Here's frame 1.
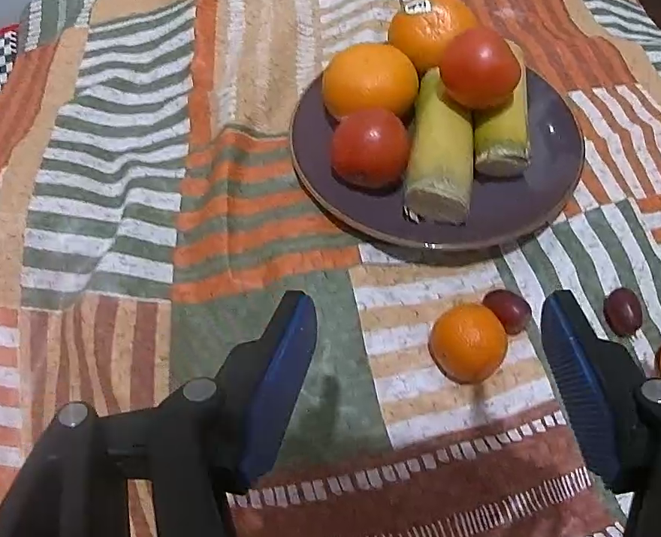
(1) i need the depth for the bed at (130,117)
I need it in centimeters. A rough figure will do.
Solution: 34
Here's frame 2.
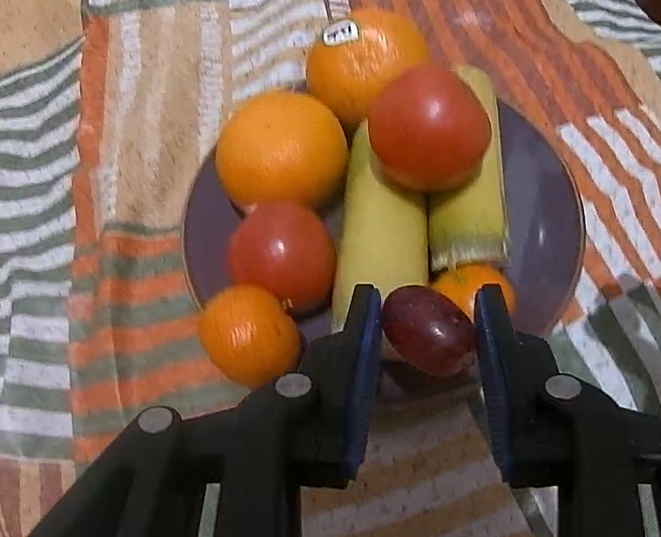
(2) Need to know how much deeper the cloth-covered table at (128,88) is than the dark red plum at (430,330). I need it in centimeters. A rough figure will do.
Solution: 16
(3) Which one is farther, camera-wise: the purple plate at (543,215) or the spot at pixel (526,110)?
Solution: spot at pixel (526,110)
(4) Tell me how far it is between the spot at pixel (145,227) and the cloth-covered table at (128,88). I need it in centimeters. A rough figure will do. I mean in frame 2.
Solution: 11
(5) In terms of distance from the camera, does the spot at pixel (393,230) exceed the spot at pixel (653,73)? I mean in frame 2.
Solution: No
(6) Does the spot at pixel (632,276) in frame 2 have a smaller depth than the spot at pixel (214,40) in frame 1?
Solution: Yes
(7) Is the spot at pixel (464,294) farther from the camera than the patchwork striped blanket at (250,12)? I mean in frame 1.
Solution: No
